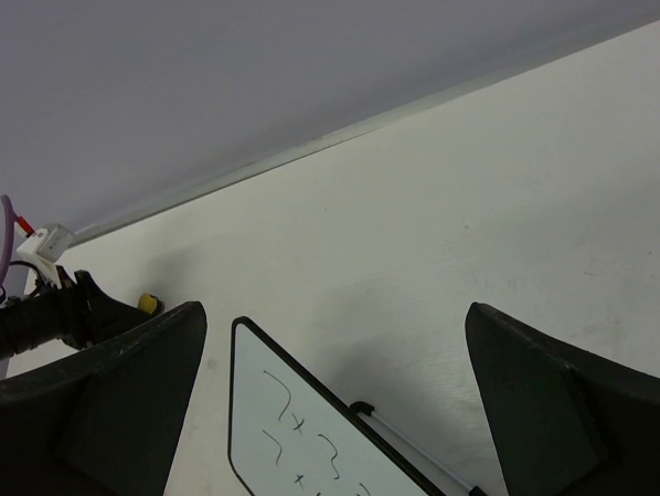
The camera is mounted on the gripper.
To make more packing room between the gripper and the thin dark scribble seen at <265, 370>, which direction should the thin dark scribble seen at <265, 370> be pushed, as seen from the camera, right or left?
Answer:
left
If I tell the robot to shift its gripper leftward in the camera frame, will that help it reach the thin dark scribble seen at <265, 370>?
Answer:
yes
